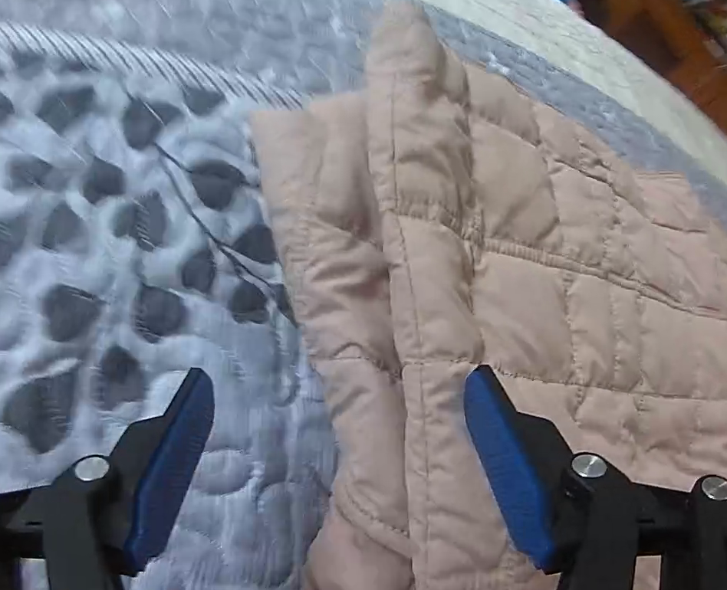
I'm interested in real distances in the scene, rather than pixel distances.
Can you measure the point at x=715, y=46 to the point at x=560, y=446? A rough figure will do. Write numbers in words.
two thousand five hundred ninety-seven millimetres

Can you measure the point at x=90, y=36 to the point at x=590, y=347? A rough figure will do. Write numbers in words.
two hundred sixty-two millimetres

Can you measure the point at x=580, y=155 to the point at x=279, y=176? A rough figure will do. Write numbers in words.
one hundred sixty-one millimetres

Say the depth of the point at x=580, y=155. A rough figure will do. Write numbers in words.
two hundred twenty-two millimetres

